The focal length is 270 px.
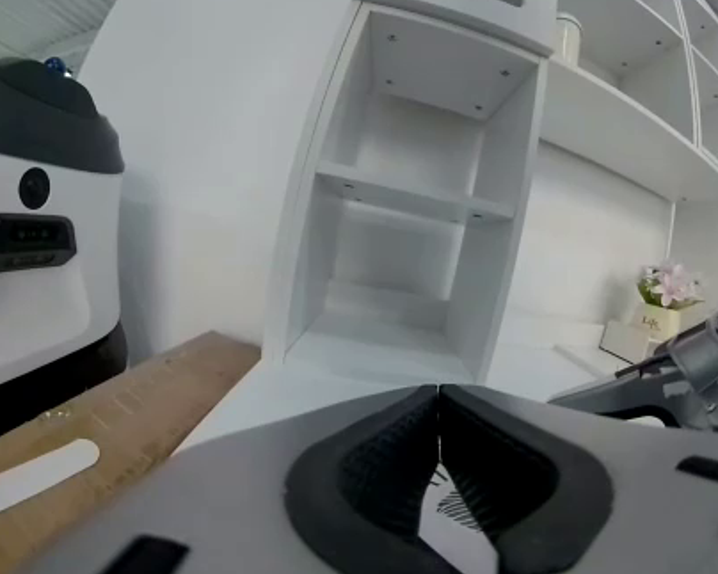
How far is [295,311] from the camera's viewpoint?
0.360 m

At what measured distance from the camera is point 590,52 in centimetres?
36.3

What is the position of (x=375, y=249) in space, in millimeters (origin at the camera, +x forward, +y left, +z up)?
(563, -34, 78)

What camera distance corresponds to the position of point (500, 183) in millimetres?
346

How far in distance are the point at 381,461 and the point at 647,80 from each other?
90.1 centimetres

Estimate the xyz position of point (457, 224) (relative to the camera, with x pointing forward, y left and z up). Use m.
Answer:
(0.532, -0.206, 0.133)

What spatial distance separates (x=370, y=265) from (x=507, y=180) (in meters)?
0.327

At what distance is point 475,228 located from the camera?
1.419 ft

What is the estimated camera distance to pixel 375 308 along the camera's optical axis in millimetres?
551

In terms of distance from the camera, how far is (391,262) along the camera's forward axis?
563 mm

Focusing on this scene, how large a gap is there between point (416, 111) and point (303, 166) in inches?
14.18

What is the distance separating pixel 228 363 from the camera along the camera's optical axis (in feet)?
1.543

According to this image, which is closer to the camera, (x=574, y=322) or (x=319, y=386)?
(x=319, y=386)

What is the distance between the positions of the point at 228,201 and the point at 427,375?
547 mm

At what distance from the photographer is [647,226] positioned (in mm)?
462

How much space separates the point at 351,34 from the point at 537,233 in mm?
540

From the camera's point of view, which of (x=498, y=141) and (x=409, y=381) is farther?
(x=498, y=141)

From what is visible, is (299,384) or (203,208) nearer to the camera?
(299,384)

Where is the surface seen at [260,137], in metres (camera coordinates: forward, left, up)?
(0.556, 0.234, 0.322)

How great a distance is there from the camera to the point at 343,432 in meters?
0.077

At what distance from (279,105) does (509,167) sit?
514mm

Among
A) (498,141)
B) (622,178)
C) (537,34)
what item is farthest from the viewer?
(622,178)

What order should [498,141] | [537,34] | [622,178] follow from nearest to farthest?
[537,34]
[498,141]
[622,178]
